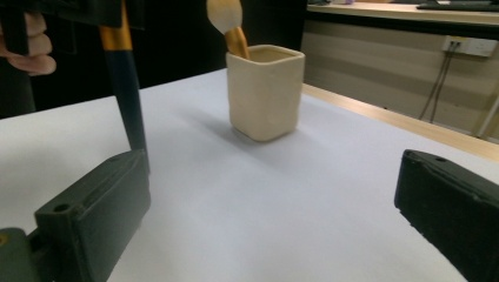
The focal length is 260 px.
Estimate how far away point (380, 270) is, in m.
0.189
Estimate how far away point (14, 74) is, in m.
0.195
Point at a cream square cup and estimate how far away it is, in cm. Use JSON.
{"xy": [265, 76], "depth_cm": 28.9}
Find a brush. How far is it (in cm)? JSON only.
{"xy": [226, 26], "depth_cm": 30.9}
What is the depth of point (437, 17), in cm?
89.7
